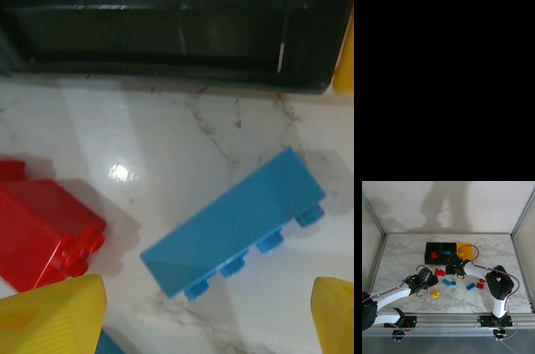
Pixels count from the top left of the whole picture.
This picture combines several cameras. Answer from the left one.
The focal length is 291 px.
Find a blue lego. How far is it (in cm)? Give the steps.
Position in the image: (237, 222)
Edge pixels: (160, 285), (312, 176)
Size in the image = √((312 − 160)² + (285 − 176)²) = 187 px
Actual size ≈ 6.3 cm
Distance = focal length × actual size ÷ size in the image = 291 × 6.3 ÷ 187 = 9.8 cm
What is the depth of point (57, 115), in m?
0.143
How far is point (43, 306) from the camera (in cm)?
7.0
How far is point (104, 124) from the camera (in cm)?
13.7
